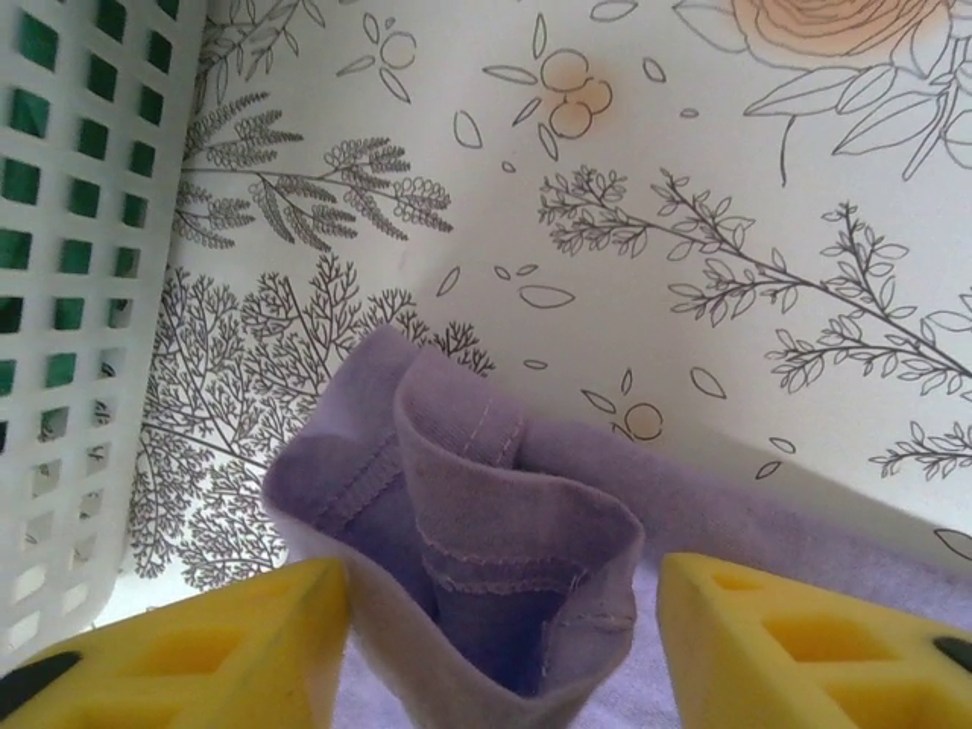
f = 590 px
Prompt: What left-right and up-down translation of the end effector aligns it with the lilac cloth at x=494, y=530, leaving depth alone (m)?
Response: Left 0.001 meters, then up 0.002 meters.

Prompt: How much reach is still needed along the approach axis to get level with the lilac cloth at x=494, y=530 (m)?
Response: About 0.009 meters.

